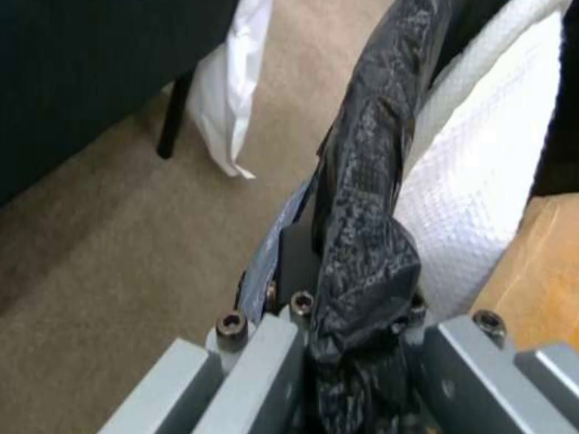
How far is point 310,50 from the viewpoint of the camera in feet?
3.202

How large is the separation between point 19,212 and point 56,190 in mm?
48

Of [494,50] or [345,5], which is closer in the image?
[494,50]

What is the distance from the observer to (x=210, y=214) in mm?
615

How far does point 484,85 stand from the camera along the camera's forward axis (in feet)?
0.371

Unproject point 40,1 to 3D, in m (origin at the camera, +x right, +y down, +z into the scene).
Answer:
(-0.152, -0.099, 0.224)

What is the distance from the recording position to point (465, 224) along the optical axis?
0.113 m

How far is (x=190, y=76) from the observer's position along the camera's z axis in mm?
530

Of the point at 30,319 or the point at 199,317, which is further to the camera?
the point at 199,317

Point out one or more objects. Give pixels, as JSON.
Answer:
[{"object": "crinkled black liner", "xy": [364, 197]}]

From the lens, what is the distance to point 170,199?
0.591 meters

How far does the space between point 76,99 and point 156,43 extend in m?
0.092

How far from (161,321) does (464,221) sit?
471 mm

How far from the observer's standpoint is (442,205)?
0.116 meters

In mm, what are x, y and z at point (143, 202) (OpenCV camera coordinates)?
(-225, -17, 566)

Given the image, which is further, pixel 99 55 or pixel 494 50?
pixel 99 55

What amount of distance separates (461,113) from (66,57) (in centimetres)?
27.4

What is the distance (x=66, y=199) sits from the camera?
511 mm
